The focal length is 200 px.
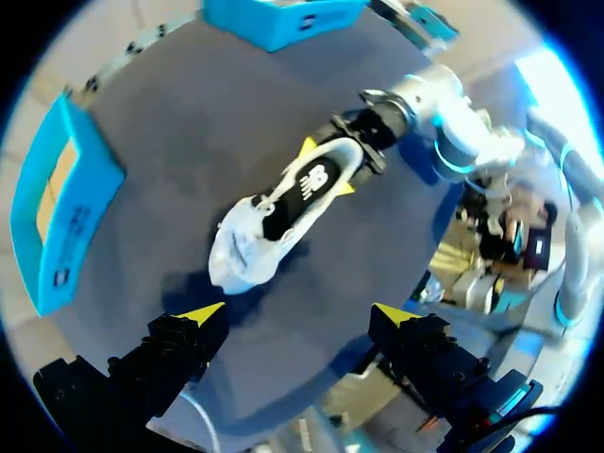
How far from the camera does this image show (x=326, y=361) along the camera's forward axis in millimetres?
369

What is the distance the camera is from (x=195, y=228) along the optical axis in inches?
12.03

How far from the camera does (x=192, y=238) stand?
0.998 ft

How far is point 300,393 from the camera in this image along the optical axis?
14.07 inches

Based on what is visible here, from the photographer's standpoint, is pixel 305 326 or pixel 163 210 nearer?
pixel 163 210

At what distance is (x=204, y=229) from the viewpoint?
310 millimetres

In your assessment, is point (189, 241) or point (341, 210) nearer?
point (189, 241)

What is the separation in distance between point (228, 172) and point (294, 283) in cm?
22.8

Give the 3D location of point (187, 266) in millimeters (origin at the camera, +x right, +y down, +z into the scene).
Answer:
(-196, 61, 303)

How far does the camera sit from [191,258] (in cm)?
30.4

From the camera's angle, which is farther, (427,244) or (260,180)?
(427,244)

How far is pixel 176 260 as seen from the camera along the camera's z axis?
29.7 cm

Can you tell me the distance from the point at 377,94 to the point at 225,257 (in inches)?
15.05

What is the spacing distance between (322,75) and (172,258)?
19.31 inches

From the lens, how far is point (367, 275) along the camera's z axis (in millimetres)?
386

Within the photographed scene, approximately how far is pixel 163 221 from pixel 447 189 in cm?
69.3

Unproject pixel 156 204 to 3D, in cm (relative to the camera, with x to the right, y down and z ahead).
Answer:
(-25.6, -4.8, 28.5)
